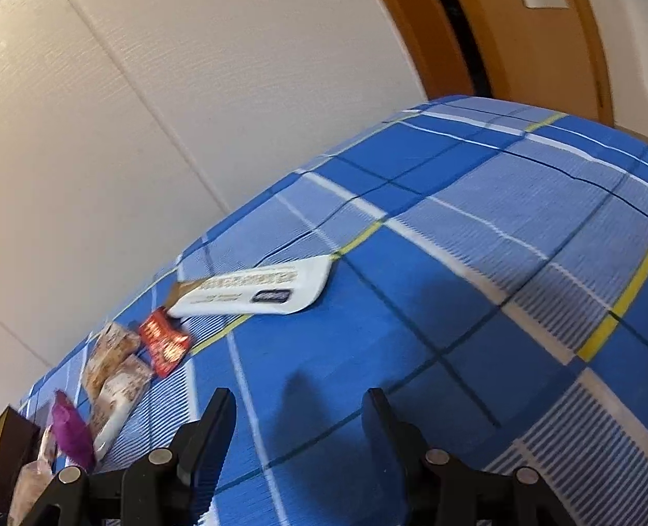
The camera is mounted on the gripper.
the spot at pixel (486, 267) camera range - 15.1 centimetres.
the spot at pixel (180, 56) depth value - 29.8 centimetres.
Euclidean the spot at pixel (547, 275)–the spot at pixel (336, 157) - 26.0 centimetres.
